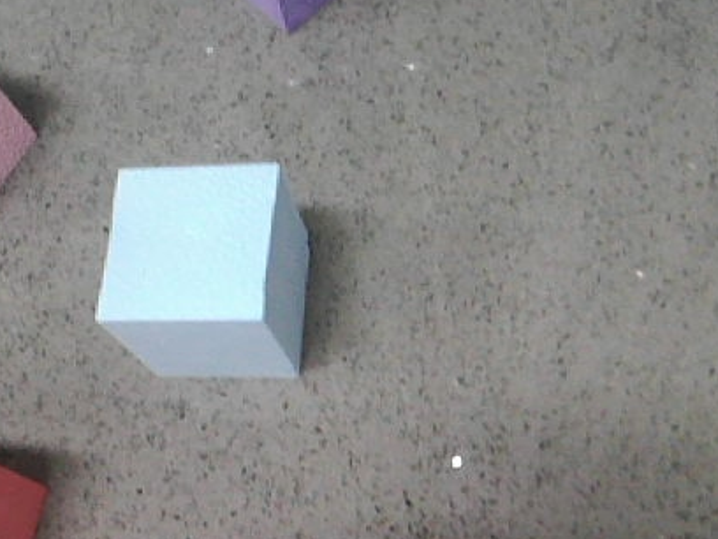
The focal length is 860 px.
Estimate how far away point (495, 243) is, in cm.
34.0
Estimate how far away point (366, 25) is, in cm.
38.8
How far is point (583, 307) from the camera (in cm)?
32.5
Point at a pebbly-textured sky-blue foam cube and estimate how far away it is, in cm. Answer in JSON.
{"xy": [203, 295], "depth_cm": 28.7}
